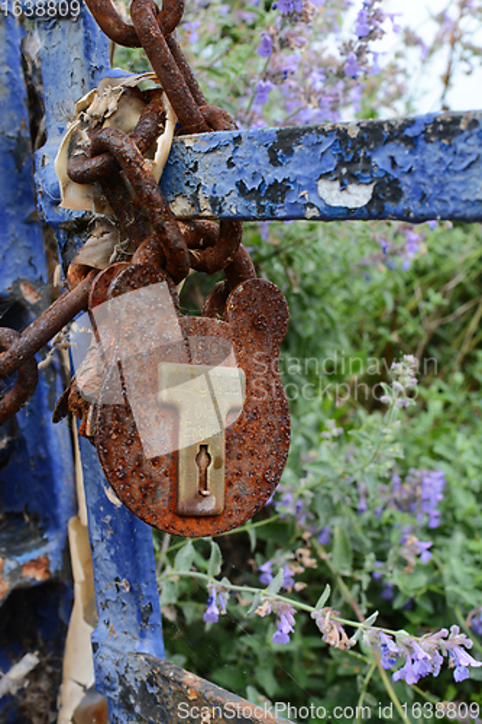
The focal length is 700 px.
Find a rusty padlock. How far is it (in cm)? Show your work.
Location: (188, 400)
Edge pixels: (159, 270), (214, 533)
Size in the image = sqrt((214 - 159)^2 + (533 - 270)^2) = 269 px
Actual size: about 10.0 cm
Distance from the camera = focal length * actual size / size in the image = 700 * 10.0 / 269 = 26.0 cm
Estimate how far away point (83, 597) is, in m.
0.38
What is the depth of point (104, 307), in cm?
25.8
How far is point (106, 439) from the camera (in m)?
0.25
